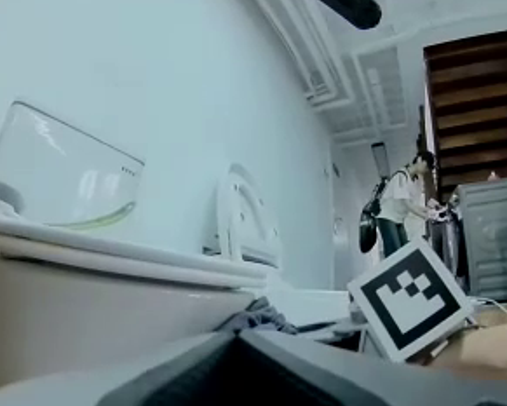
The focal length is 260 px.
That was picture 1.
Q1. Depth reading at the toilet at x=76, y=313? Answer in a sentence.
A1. It's about 0.14 m away.

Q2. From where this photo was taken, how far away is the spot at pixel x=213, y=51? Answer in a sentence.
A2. I'd estimate 1.39 m.

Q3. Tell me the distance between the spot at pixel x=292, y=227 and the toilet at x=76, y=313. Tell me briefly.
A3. Somewhere around 1.92 m.

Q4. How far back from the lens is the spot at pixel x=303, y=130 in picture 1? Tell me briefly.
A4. Roughly 2.58 m.

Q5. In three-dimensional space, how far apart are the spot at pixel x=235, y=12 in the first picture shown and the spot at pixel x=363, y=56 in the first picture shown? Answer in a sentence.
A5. I get 1.34 m.

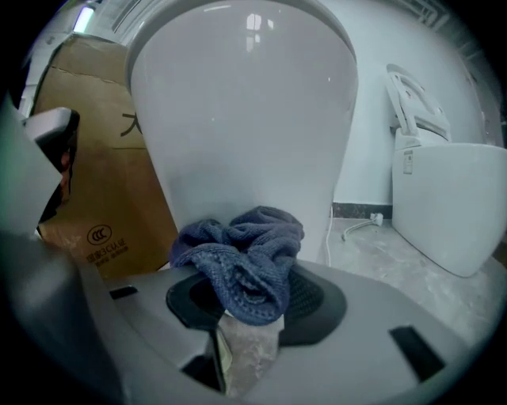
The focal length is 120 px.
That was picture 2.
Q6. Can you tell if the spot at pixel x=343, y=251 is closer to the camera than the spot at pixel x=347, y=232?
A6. Yes

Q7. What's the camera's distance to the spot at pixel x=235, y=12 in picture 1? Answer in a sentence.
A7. I'd say 1.71 m.

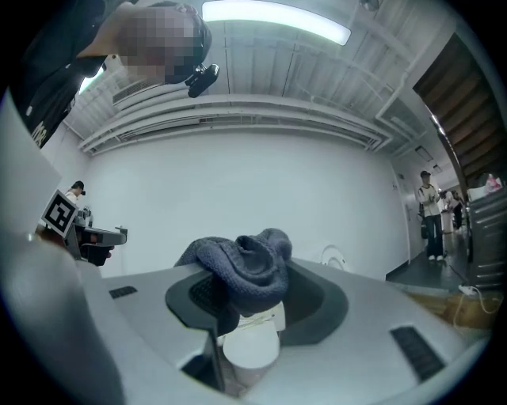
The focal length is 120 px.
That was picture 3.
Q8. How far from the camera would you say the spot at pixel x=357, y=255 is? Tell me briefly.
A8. About 1.09 m.

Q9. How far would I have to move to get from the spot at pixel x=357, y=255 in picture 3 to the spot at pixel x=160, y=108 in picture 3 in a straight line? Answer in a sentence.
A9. It comes to 2.96 m.

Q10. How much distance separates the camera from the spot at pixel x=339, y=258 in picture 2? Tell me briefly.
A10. 0.32 m from the camera.

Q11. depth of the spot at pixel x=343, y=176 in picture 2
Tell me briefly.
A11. Looks like 0.56 m.

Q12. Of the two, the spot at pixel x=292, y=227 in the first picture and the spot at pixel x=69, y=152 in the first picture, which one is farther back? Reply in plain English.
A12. The spot at pixel x=292, y=227 in the first picture, by depth.

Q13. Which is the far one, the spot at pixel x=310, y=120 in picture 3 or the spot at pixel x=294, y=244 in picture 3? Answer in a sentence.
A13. The more distant is the spot at pixel x=310, y=120 in picture 3.

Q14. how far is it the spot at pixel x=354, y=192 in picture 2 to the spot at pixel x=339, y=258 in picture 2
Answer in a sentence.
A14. It comes to 0.43 m.

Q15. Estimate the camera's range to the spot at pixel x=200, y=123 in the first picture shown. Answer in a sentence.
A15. It's roughly 1.23 m from the lens.

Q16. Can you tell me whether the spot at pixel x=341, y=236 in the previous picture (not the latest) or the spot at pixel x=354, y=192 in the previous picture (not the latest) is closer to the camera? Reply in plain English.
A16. The spot at pixel x=341, y=236 in the previous picture (not the latest), it seems.

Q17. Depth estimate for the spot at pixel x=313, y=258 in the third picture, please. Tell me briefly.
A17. Around 1.08 m.

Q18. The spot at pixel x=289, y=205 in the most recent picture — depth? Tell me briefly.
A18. Maybe 1.23 m.

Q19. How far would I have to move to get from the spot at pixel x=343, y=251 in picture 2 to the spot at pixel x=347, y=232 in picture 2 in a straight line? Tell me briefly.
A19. ~0.14 m

